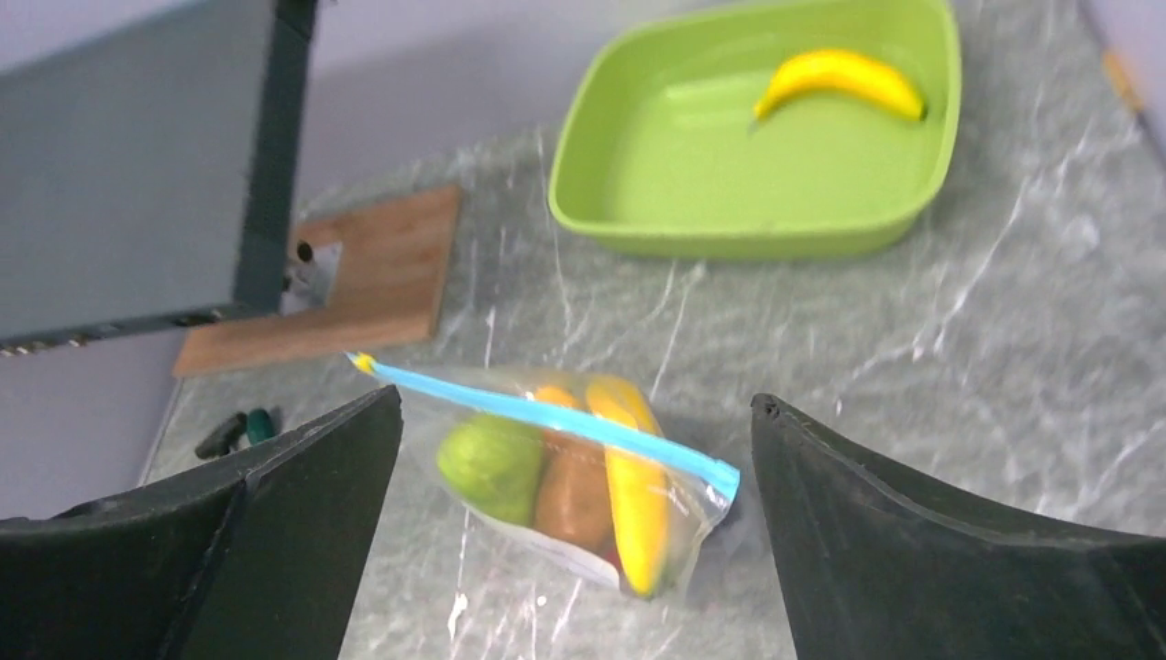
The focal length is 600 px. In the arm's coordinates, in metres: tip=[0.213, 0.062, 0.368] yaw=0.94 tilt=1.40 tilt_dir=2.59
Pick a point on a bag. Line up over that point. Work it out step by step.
Bag: pixel (618, 532)
Spot straight below the gripper: (716, 521)
Offset right in the picture ≈ -0.075 m
Offset up in the picture ≈ 0.012 m
Picture right, in the arm's axes = (cos(yaw), sin(yaw)) = (cos(0.94), sin(0.94)) = (0.590, 0.808)
Picture up, in the arm's axes = (-sin(yaw), cos(yaw)) = (-0.808, 0.590)
Move = offset right × picture right + offset up × picture up = -0.075 × (0.590, 0.808) + 0.012 × (-0.808, 0.590) = (-0.054, -0.054) m
Target = tip + move = (0.213, 0.062) + (-0.054, -0.054) = (0.159, 0.008) m
Length of the move = √((-0.054)² + (-0.054)²) = 0.076 m
Lined up before moving (within 0.02 m)? 0.076 ≥ 0.02, so no
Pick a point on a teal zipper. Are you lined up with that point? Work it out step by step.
Teal zipper: pixel (541, 413)
Spot straight below the gripper: (716, 521)
Offset right in the picture ≈ -0.087 m
Offset up in the picture ≈ 0.062 m
Picture right, in the arm's axes = (cos(yaw), sin(yaw)) = (cos(0.94), sin(0.94)) = (0.590, 0.808)
Picture up, in the arm's axes = (-sin(yaw), cos(yaw)) = (-0.808, 0.590)
Move = offset right × picture right + offset up × picture up = -0.087 × (0.590, 0.808) + 0.062 × (-0.808, 0.590) = (-0.101, -0.034) m
Target = tip + move = (0.213, 0.062) + (-0.101, -0.034) = (0.112, 0.028) m
Length of the move = √((-0.101)² + (-0.034)²) = 0.107 m
Lined up (within 0.02 m)? 0.107 ≥ 0.02, so no
